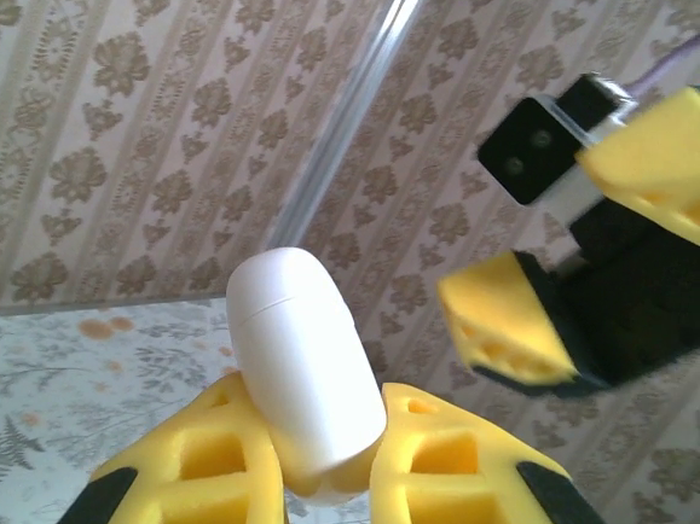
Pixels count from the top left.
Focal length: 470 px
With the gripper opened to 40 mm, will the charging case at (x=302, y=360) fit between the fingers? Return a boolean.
True
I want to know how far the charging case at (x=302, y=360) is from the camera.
Roughly 7.0 cm.
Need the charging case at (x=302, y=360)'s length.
Roughly 3.9 cm.
